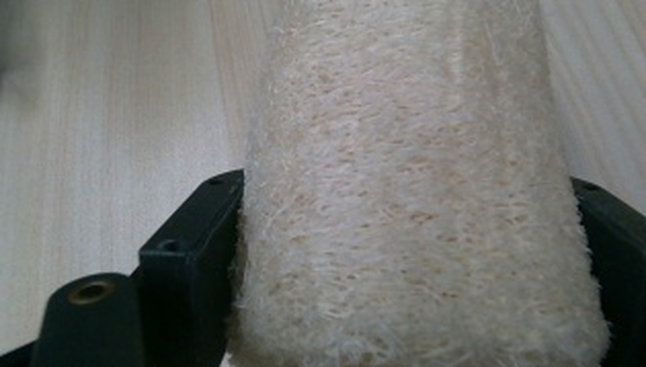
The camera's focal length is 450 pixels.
<question>Determine whether pixel (117, 169) is located at a distance greater than 0.24 meters from the camera. Yes or no?</question>
<answer>No</answer>
<question>depth check: pixel (7, 193) vs pixel (630, 152), which is farther</question>
<answer>pixel (7, 193)</answer>
<question>How far away does pixel (39, 236) sit from the point where this was shot in meters? No need to be exact. Leave out the unit.</question>
<answer>0.14</answer>
<question>which is deeper pixel (175, 124) or pixel (52, 21)</question>
<answer>pixel (52, 21)</answer>
<question>For this image, determine the depth of pixel (208, 121). Use meters. No need to be exact. Leave out the unit.</question>
<answer>0.14</answer>
